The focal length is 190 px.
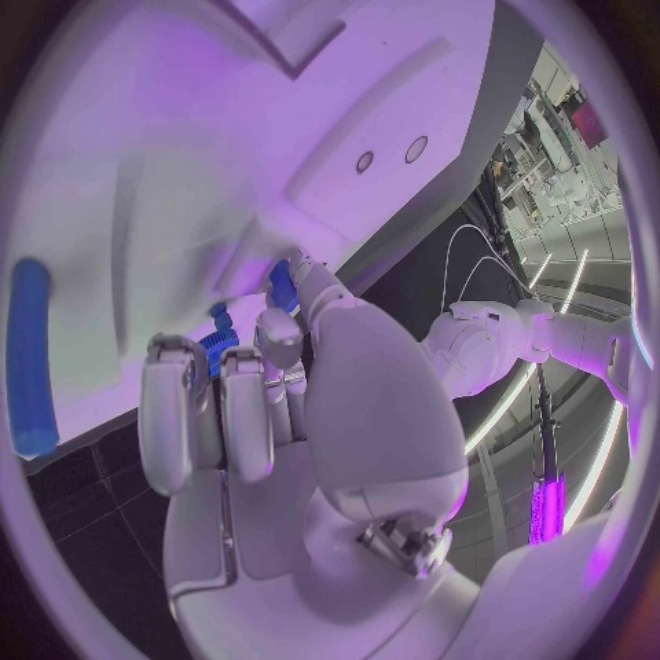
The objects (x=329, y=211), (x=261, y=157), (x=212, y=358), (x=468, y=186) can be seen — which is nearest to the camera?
(x=261, y=157)

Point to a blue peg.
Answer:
(32, 355)

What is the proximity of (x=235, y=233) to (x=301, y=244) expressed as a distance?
53 millimetres

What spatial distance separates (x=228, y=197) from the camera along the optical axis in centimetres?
6.6

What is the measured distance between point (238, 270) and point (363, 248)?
18.6 cm

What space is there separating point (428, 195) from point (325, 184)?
8.52 inches

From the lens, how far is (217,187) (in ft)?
0.194

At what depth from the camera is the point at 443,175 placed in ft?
0.589

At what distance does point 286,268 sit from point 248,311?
0.071 m

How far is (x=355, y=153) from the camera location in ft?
0.257

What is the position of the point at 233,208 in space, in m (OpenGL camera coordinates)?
(-0.042, 0.045, -0.073)

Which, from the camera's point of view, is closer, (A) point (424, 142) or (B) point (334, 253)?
(A) point (424, 142)

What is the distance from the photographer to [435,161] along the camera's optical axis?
13.1 cm

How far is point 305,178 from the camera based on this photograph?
0.079 m

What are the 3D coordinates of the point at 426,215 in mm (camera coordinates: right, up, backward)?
(199, 177, -300)

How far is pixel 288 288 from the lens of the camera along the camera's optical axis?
0.396ft

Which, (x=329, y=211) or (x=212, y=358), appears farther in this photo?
(x=212, y=358)

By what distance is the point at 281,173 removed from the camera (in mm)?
75
